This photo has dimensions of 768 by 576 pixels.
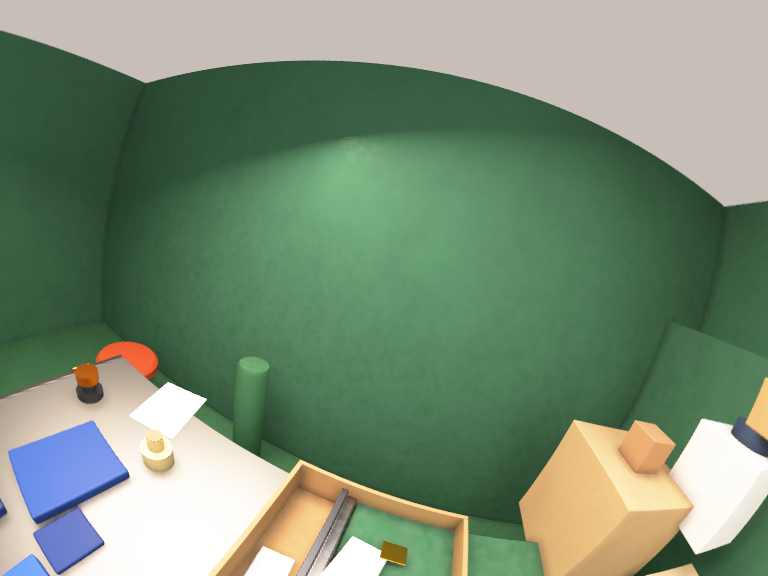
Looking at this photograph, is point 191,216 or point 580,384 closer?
point 580,384

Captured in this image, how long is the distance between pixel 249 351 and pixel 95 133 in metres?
2.456

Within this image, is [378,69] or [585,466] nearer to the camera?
[585,466]

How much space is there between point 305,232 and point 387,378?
874mm

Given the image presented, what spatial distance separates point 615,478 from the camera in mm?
483

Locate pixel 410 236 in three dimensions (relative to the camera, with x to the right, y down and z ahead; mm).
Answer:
(126, -244, 1393)

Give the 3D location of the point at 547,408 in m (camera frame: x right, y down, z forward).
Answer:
(0.873, 0.643, 1.335)

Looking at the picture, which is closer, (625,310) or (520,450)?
(625,310)

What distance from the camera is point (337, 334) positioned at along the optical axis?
5.018 ft

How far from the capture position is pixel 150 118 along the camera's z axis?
1716 mm

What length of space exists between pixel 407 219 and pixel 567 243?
0.793 m

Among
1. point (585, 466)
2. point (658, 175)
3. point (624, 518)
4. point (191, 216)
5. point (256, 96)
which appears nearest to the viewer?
point (624, 518)

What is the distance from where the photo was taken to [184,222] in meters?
1.693

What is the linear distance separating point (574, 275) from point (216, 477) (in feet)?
5.465

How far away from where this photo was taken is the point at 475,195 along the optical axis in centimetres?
130.6

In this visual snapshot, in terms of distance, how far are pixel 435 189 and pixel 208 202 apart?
1402 mm

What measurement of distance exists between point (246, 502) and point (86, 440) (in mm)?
542

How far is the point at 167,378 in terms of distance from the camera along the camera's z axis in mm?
1906

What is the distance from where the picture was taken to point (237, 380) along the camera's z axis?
1.347 m

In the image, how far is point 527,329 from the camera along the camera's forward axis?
1322 mm

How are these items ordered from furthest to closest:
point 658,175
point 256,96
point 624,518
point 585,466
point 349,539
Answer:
point 256,96, point 658,175, point 585,466, point 349,539, point 624,518

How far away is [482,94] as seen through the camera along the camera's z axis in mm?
1228

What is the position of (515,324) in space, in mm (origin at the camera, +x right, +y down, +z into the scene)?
(634, 176, 1332)
